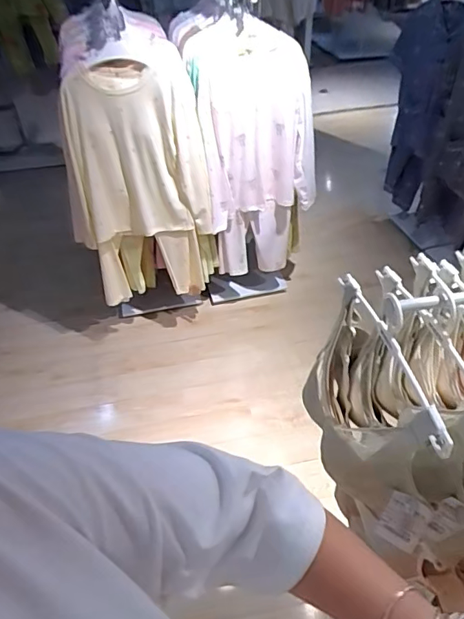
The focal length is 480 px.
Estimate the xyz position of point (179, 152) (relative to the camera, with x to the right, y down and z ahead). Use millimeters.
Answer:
(-187, -562, 1720)

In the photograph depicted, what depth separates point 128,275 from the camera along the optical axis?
2.055 meters

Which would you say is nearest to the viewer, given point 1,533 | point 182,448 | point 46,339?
point 1,533

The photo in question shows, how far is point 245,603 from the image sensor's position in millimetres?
1442

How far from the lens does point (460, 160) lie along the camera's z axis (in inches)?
78.99

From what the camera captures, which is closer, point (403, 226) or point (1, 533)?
point (1, 533)

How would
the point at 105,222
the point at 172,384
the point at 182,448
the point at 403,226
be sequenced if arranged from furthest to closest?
the point at 403,226 → the point at 172,384 → the point at 105,222 → the point at 182,448

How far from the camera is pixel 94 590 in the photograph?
0.271m

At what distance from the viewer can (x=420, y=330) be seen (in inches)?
25.71

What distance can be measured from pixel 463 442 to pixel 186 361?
1696 mm

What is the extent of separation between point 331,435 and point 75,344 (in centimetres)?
184.7

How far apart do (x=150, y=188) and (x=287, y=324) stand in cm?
93.0

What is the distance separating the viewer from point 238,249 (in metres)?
2.107

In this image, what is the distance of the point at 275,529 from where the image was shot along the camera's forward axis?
0.395m

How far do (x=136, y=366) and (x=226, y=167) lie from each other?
94.5cm

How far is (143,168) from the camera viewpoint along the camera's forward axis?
5.655ft

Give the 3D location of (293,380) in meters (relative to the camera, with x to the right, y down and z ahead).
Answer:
(0.257, 0.300, 2.014)

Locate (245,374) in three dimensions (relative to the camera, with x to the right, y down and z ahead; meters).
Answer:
(0.060, 0.278, 2.055)

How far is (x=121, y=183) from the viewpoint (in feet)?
5.820

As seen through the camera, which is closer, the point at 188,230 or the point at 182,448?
the point at 182,448

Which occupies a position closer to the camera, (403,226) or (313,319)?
(313,319)

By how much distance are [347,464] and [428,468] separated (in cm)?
9.1

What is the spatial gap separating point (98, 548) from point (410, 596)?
0.821 ft
